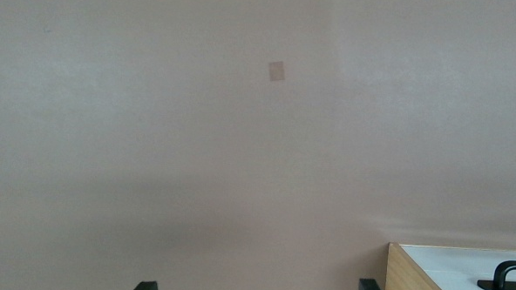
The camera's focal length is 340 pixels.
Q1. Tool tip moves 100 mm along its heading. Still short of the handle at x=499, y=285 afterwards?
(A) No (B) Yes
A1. B

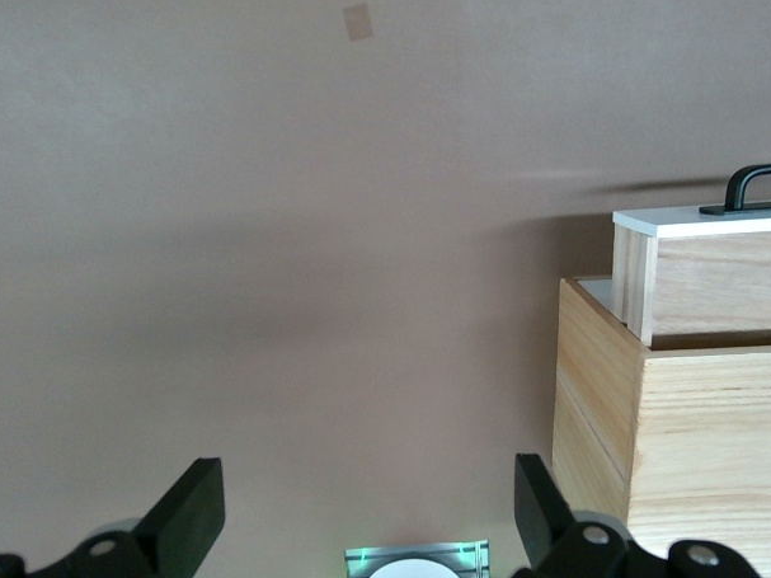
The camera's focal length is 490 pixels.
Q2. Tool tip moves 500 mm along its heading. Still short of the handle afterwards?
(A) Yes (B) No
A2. B

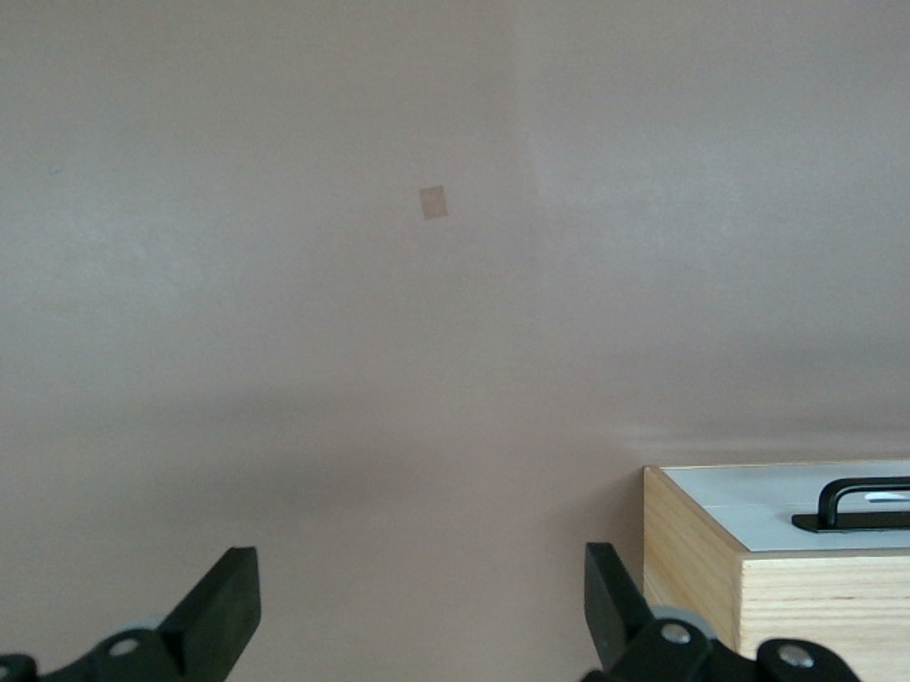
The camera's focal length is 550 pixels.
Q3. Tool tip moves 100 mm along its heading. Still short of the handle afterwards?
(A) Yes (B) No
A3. A

